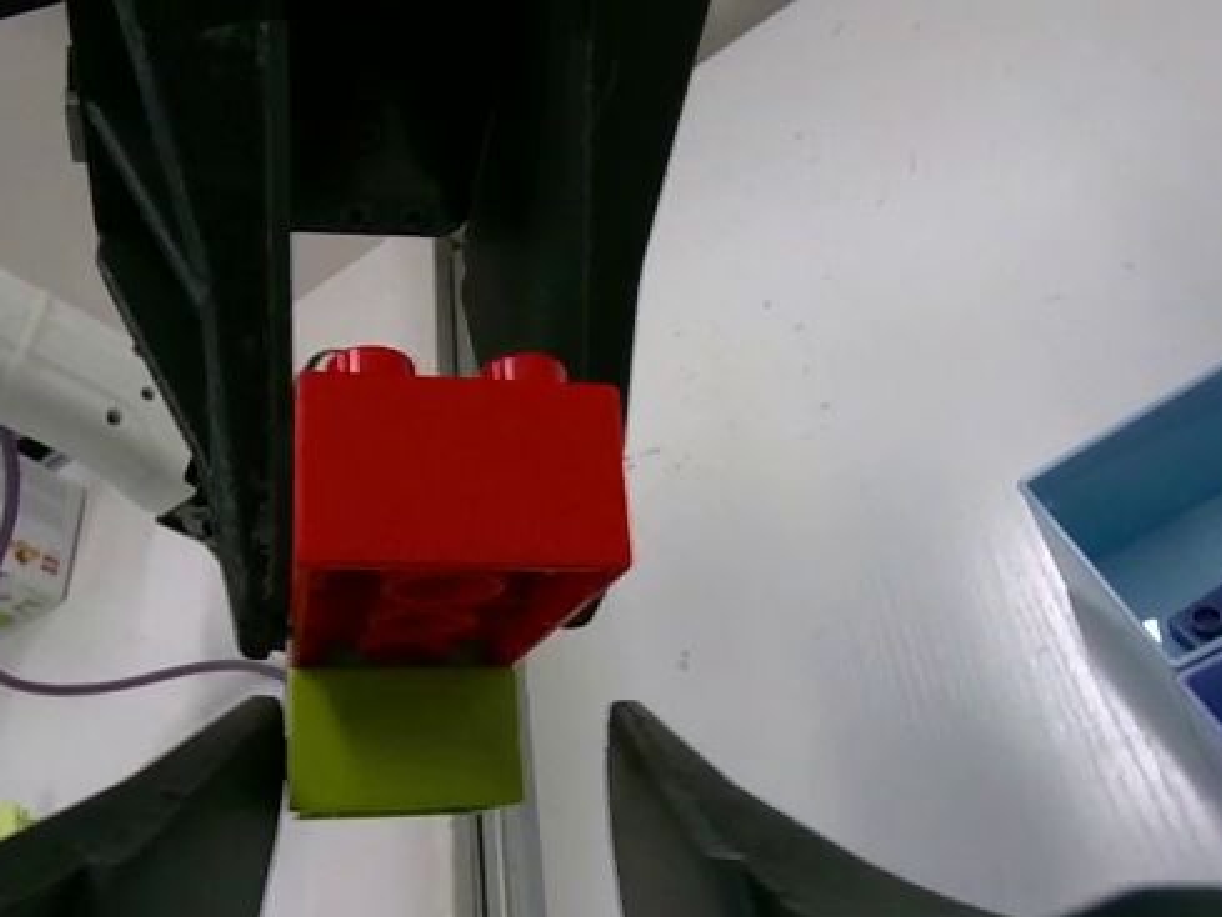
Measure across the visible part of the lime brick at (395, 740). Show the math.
Actual span ≈ 3.0 cm
Edges: (288, 743), (521, 738)
Apparent span = √((521 − 288)² + (743 − 738)²) = 233 px
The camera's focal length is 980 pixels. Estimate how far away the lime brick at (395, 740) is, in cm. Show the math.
Distance = focal length × actual span ÷ apparent span = 980 × 3.0 ÷ 233 = 12.6 cm
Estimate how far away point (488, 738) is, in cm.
12.9
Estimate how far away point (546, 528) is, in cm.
9.2
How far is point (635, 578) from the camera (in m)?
0.468
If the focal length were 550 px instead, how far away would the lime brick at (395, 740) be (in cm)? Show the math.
Distance = focal length × actual span ÷ apparent span = 550 × 3.0 ÷ 233 = 7.1 cm
